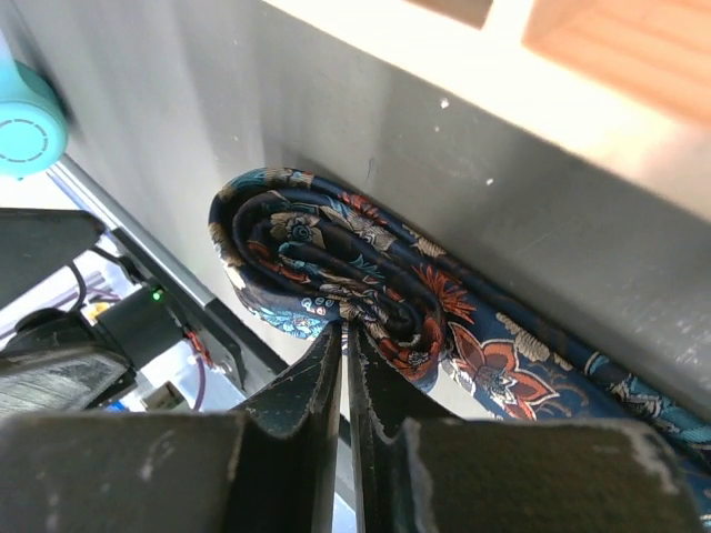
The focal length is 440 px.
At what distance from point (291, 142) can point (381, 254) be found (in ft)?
0.172

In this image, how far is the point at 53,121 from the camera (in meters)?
0.315

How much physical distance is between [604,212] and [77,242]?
190 millimetres

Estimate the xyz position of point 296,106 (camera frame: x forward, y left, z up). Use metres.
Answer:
(0.140, 0.019, 0.053)

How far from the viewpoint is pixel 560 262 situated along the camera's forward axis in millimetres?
104

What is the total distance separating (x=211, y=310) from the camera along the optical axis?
36.6cm

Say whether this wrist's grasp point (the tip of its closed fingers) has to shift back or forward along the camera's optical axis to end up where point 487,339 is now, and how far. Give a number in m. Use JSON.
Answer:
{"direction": "back", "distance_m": 0.029}

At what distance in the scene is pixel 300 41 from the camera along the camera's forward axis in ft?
0.402

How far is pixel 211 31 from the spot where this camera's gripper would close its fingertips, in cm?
11.2

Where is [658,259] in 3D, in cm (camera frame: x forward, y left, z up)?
(8.7, -6.1, 0.2)

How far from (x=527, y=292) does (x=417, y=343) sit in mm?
35

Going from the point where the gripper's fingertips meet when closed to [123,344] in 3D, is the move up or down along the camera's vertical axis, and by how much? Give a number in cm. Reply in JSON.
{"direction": "down", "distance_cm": 4.4}

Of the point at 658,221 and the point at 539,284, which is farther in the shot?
the point at 539,284

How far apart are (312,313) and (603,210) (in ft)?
0.278

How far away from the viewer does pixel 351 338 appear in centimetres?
12.7

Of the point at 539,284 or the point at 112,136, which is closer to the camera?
the point at 539,284

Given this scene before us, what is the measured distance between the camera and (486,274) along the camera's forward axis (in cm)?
12.3

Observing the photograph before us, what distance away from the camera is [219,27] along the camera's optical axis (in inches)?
5.69

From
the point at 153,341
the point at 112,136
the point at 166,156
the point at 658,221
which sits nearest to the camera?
the point at 658,221

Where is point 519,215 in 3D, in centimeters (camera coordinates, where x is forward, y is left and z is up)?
(10.4, -3.9, 1.3)

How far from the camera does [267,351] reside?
34.0cm

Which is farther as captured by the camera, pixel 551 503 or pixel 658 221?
pixel 658 221

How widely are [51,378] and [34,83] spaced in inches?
11.15

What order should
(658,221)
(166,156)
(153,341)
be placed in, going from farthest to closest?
1. (153,341)
2. (166,156)
3. (658,221)

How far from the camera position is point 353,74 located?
11.6cm

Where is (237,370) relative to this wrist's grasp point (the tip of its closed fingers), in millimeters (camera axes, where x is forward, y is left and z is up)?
(235, 101, -68)

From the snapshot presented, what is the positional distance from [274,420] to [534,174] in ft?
0.243
